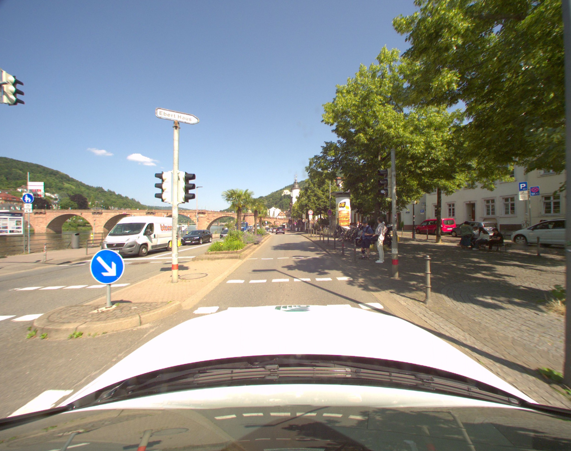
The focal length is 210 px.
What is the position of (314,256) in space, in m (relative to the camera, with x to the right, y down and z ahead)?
(1.20, 1.51, 10.15)

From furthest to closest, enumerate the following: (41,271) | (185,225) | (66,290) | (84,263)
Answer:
(185,225) > (84,263) > (41,271) > (66,290)

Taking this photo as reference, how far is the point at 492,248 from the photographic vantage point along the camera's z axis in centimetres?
1164

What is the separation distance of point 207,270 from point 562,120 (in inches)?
321

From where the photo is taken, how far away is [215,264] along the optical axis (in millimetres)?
8456

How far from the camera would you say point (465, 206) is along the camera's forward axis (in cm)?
2548

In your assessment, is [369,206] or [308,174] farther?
[369,206]

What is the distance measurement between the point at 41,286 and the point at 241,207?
10.9m

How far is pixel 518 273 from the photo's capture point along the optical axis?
6.00 metres

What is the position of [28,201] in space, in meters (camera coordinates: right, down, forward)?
(-15.61, -1.36, 12.77)

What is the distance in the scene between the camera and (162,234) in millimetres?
14426

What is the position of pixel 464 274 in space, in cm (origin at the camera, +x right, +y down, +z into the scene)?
(486, 139, 594)

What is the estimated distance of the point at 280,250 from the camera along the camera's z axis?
12.8 meters

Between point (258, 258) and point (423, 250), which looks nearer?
point (258, 258)

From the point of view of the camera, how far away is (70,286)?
5.91 m

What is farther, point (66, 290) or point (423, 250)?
point (423, 250)

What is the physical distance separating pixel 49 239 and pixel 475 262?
23.3m

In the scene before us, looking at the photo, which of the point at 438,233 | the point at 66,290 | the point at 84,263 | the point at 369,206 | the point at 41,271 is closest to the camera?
the point at 66,290

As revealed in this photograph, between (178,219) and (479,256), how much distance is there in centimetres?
1166

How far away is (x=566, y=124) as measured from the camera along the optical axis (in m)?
1.93

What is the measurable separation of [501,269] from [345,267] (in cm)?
462

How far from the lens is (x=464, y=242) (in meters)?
11.8

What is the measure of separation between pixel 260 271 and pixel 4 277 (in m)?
9.11
